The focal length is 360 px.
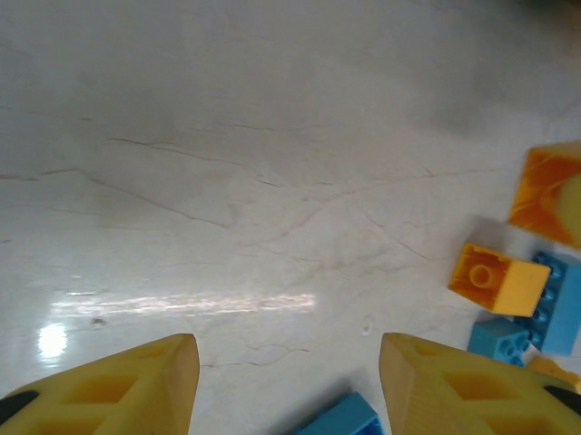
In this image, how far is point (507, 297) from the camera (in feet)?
0.641

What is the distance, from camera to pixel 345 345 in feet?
0.647

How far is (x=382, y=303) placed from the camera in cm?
20.1

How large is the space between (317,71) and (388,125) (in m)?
0.046

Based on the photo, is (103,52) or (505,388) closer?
(505,388)

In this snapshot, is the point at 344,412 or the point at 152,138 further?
the point at 344,412

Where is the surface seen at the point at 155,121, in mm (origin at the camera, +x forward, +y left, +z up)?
(129, 47, 35)

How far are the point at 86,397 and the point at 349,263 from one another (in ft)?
0.445

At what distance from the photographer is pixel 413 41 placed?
0.165 m

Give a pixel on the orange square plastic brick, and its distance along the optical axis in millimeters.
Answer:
(499,282), 194 millimeters

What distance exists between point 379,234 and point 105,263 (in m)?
0.128

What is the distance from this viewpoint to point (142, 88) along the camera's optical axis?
0.408ft

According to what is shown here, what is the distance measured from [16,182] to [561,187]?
0.183 metres

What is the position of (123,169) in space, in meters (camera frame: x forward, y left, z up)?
(0.129, 0.059, 0.018)

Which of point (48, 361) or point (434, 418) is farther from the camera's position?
point (48, 361)

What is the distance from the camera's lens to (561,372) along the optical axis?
0.275m

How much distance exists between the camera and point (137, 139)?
128 mm

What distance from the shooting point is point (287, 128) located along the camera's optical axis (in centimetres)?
15.1
